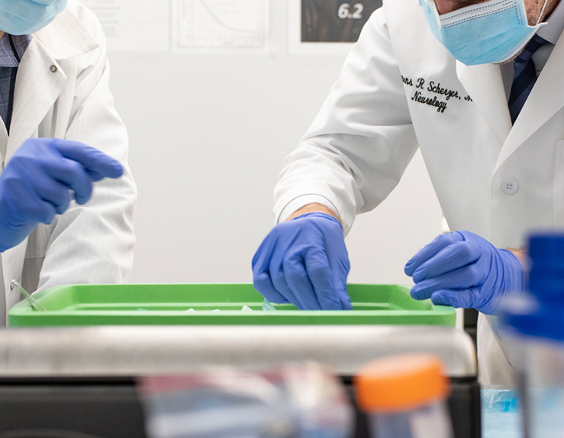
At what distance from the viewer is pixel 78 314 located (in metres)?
0.72

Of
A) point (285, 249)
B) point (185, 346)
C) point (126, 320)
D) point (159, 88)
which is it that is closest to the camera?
point (185, 346)

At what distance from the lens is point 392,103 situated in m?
1.50

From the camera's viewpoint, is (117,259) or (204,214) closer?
(117,259)

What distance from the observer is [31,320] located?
73 centimetres

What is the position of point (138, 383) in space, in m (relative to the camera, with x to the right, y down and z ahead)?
(-0.10, 0.12, 0.50)

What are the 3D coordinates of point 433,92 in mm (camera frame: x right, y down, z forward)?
(286, -241, 1386)

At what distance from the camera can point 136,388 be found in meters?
0.50

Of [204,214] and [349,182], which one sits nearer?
[349,182]

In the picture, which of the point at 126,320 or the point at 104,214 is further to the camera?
the point at 104,214

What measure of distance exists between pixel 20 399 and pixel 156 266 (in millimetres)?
1617

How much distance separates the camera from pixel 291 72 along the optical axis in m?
2.11

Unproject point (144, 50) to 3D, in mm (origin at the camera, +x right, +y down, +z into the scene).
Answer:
(-399, -488, 2056)

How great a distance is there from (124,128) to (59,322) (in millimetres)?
811

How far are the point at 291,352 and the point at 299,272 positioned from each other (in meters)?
0.58

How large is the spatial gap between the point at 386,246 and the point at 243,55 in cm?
71

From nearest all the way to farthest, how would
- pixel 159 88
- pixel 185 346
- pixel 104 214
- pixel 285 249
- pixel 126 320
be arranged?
1. pixel 185 346
2. pixel 126 320
3. pixel 285 249
4. pixel 104 214
5. pixel 159 88

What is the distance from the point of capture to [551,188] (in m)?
1.29

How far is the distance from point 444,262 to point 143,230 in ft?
4.08

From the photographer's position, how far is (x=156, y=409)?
17.5 inches

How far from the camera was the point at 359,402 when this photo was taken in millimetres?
432

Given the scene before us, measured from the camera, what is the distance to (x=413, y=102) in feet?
4.65

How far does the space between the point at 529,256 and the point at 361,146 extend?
116 cm
